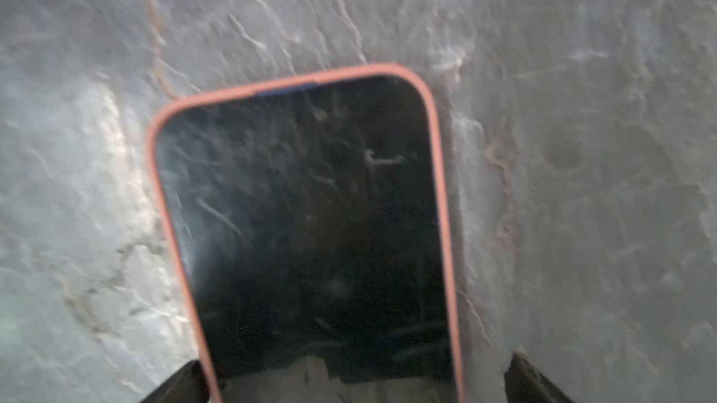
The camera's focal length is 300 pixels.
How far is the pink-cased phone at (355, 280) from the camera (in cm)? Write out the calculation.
True span: about 7.8 cm
Opposite edges: (183, 298), (454, 271)
Span in pixels = sqrt((454 - 183)^2 + (298 - 271)^2) = 272 px
Distance = focal length * true span / span in pixels = 300 * 7.8 / 272 = 8.6 cm
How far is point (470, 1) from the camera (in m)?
0.085
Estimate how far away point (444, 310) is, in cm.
9.1
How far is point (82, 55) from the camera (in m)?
0.079
